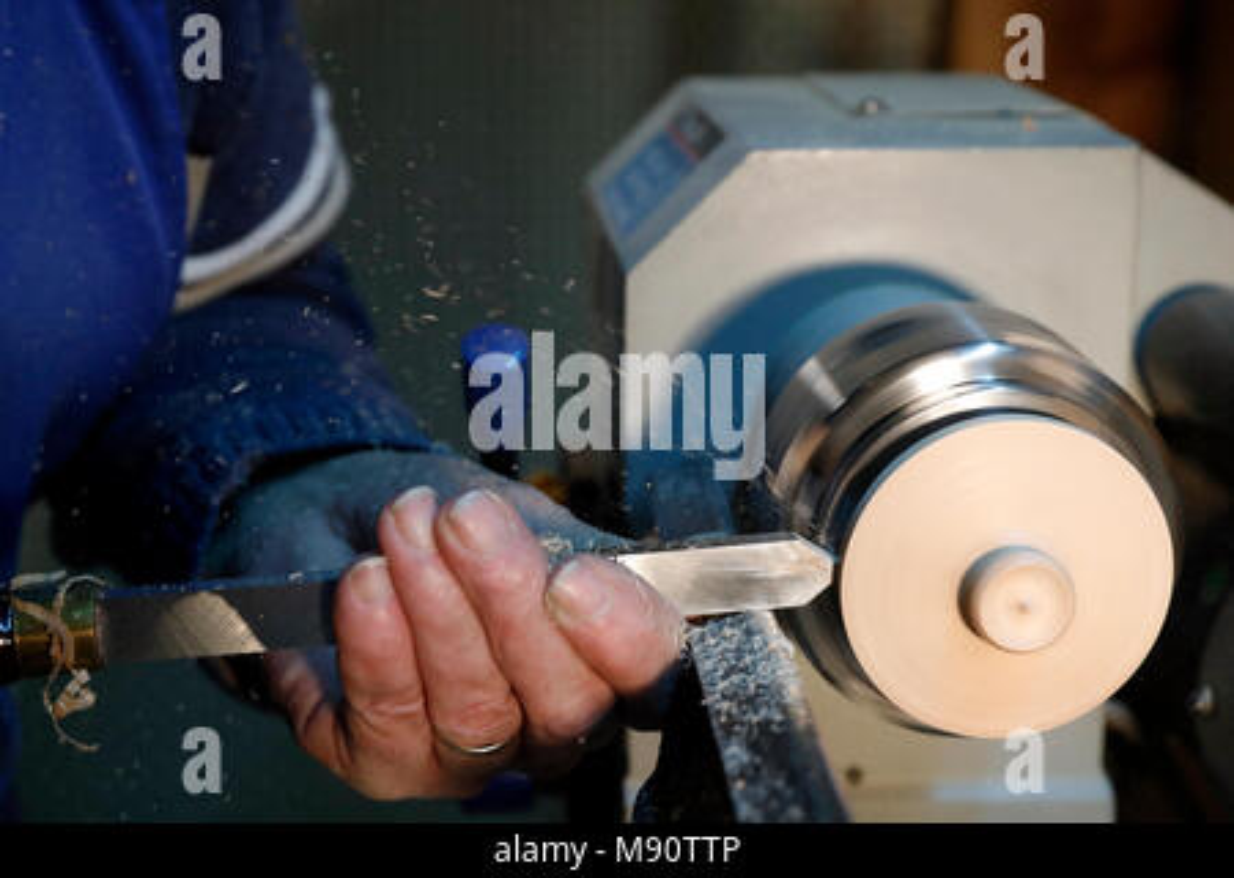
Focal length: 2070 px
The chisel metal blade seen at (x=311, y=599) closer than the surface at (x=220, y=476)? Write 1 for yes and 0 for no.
1

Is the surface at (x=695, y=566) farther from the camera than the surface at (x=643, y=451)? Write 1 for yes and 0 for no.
0

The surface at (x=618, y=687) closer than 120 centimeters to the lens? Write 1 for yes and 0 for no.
1

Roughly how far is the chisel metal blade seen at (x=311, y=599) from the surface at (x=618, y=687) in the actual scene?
8.1 centimeters

